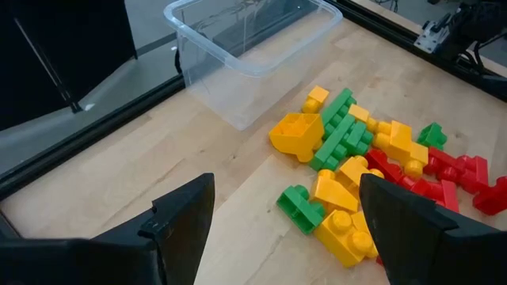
Using the white bin at (250, 40) as the anchor, say whether the long green block at (331, 142) is right or left of it in the image.
Right
The white bin at (250, 40) won't move. To reach it, does the yellow-orange block at (296, 134) go up or down in the image?
Up
Picture-wise, does getting the white bin at (250, 40) to the long green block at (331, 142) require moving it down or up?
Down
